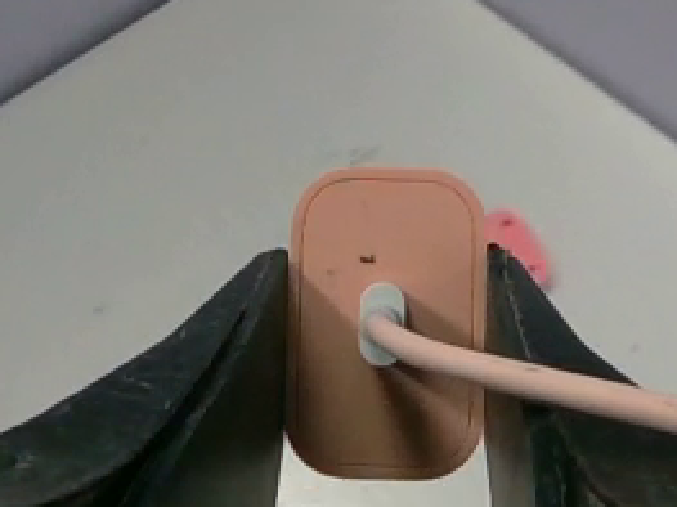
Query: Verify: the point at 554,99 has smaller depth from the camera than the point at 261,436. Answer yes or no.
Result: no
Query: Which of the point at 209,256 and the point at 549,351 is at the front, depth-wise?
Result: Closer: the point at 549,351
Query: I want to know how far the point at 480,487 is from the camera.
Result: Approximately 3.4 cm.
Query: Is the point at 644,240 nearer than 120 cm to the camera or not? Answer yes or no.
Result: yes
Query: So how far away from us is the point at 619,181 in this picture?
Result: 70.9 cm from the camera.
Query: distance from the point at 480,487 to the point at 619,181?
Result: Around 70.5 cm, point to point.
